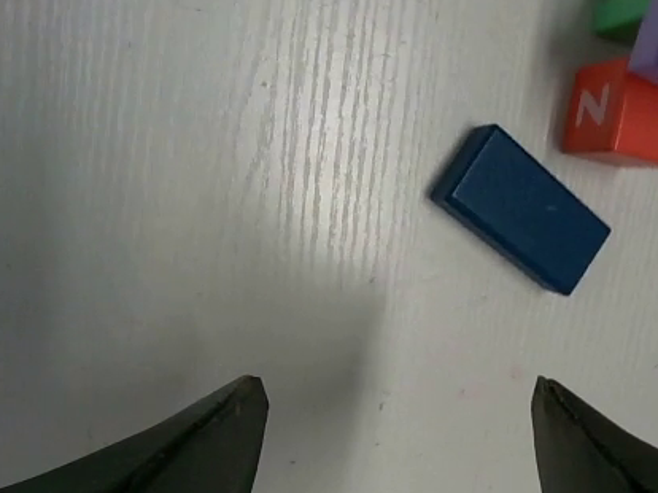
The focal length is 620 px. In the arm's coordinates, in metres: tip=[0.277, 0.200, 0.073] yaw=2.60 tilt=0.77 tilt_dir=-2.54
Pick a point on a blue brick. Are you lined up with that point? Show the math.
Blue brick: at (495, 188)
Where the gripper would land, going straight down: (334, 338)
Gap right in the picture ≈ 0.050 m
Gap up in the picture ≈ 0.049 m
Picture right, in the arm's axes = (cos(yaw), sin(yaw)) = (cos(2.60), sin(2.60)) = (-0.857, 0.516)
Picture up, in the arm's axes = (-sin(yaw), cos(yaw)) = (-0.516, -0.857)
Move = gap right × picture right + gap up × picture up = 0.050 × (-0.857, 0.516) + 0.049 × (-0.516, -0.857) = (-0.068, -0.016) m
New position = tip + move = (0.277, 0.200) + (-0.068, -0.016) = (0.209, 0.184) m
Distance to move = √((-0.068)² + (-0.016)²) = 0.070 m
Lined up (within 0.02 m)? 0.070 ≥ 0.02, so no
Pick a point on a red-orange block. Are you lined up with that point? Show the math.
Red-orange block: at (625, 123)
Where the gripper would land, going straight down: (334, 338)
Gap right in the picture ≈ 0.087 m
Gap up in the picture ≈ 0.070 m
Picture right, in the arm's axes = (cos(yaw), sin(yaw)) = (cos(2.60), sin(2.60)) = (-0.857, 0.516)
Picture up, in the arm's axes = (-sin(yaw), cos(yaw)) = (-0.516, -0.857)
Move = gap right × picture right + gap up × picture up = 0.087 × (-0.857, 0.516) + 0.070 × (-0.516, -0.857) = (-0.111, -0.015) m
New position = tip + move = (0.277, 0.200) + (-0.111, -0.015) = (0.166, 0.185) m
Distance to move = √((-0.111)² + (-0.015)²) = 0.112 m
Lined up (within 0.02 m)? 0.112 ≥ 0.02, so no
